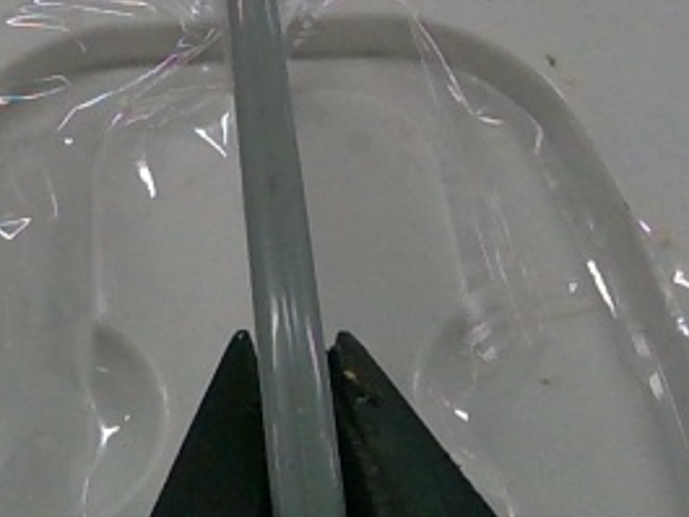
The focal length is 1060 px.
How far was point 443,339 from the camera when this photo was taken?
136mm

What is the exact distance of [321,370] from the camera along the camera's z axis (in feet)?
0.284

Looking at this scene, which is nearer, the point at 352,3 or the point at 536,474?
the point at 536,474

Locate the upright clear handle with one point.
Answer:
[258, 120]

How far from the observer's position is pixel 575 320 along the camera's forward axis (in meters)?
0.138

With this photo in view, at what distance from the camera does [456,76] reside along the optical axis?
0.159m

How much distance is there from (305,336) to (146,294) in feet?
0.164

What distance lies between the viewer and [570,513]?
126 millimetres

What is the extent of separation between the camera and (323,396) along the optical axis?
8.5 cm

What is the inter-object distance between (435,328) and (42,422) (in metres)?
0.050

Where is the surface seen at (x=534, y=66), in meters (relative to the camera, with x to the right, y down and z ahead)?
(0.028, -0.029, 0.160)

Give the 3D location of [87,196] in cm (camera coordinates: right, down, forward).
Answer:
(-3.5, -0.8, 13.9)

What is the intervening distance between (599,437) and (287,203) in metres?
0.056

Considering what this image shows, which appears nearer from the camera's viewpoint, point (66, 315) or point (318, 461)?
point (318, 461)

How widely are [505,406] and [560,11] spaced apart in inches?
2.68

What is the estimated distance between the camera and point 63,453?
12.1cm

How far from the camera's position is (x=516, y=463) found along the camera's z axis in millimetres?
128

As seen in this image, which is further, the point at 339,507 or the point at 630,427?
the point at 630,427
